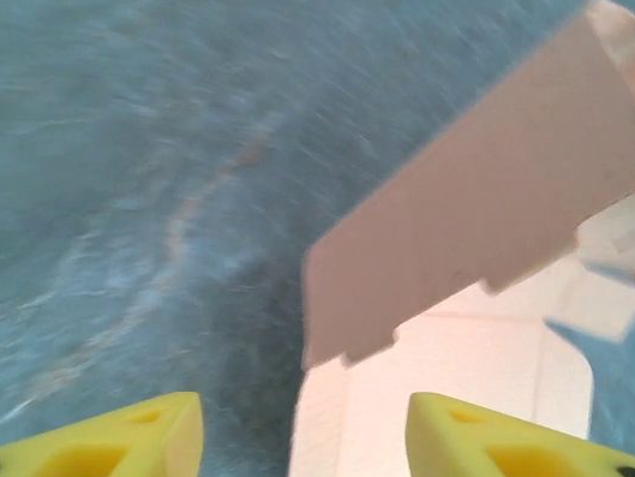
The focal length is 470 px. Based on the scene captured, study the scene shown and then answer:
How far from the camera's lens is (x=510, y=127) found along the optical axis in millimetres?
125

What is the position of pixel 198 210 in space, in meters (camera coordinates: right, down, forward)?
(-0.058, -0.014, 0.230)

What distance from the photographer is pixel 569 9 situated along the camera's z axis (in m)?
0.400

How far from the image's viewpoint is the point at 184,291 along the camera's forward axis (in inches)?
8.60

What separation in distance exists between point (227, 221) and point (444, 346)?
0.461 feet

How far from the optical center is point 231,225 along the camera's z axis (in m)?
0.235

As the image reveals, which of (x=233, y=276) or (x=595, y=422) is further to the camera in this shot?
(x=595, y=422)

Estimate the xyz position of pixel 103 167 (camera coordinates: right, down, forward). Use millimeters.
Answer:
(-99, -33, 215)

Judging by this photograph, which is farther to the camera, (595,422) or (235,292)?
(595,422)

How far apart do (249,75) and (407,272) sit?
0.163 metres

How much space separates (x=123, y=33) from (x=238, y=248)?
4.85 inches

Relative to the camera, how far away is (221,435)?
0.212m

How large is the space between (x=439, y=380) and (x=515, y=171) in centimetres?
17.2

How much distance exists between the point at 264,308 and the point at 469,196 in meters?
0.130

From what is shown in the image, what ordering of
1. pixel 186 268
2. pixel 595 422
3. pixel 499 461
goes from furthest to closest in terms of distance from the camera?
pixel 595 422 → pixel 186 268 → pixel 499 461

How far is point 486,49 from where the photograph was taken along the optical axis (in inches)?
13.57

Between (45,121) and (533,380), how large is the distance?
0.302 meters

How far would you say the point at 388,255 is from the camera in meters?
0.157

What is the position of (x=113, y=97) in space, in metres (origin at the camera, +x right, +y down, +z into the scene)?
(-0.099, -0.068, 0.224)

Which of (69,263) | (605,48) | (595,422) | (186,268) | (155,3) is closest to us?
(605,48)

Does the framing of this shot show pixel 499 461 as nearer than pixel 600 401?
Yes

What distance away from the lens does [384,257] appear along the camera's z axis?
6.25 inches

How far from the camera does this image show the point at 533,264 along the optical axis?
11.2cm
